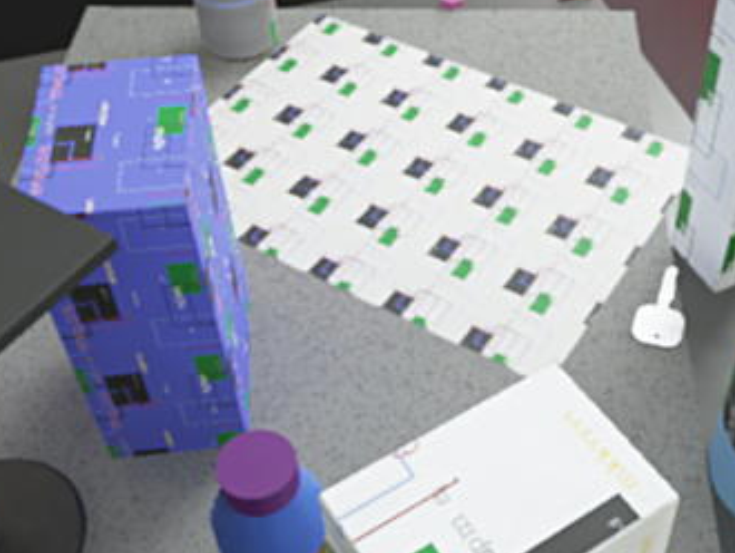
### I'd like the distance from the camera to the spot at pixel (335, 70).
75.0 centimeters from the camera.

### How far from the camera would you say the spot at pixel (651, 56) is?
Close to 210.7 centimeters.

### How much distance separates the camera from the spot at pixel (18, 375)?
Around 58.9 centimeters.

